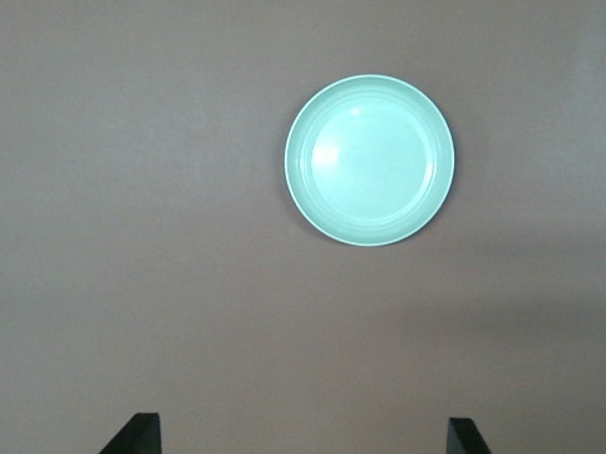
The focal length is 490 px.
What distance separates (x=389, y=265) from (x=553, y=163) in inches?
9.24

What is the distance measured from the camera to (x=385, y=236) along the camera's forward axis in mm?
587

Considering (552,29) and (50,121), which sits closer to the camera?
(552,29)

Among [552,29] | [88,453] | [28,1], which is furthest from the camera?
[88,453]

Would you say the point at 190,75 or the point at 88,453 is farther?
the point at 88,453

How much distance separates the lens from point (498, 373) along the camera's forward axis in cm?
60.3

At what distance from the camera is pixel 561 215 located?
57.9 centimetres

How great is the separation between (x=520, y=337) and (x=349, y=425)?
0.251m

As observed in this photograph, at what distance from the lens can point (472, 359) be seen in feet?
1.987

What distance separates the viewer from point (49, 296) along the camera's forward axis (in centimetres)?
66.2

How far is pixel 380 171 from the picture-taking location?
595mm

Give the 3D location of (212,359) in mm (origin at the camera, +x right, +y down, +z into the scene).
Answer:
(-119, 176, 644)

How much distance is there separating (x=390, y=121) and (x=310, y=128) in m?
0.097

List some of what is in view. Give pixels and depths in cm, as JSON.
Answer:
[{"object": "mint plate", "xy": [368, 161], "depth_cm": 59.6}]

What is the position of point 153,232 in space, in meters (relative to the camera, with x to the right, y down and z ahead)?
(-0.190, 0.008, 0.638)

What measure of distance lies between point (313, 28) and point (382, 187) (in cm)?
20.7

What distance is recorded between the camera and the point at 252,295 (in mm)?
631

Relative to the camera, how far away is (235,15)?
23.82 inches
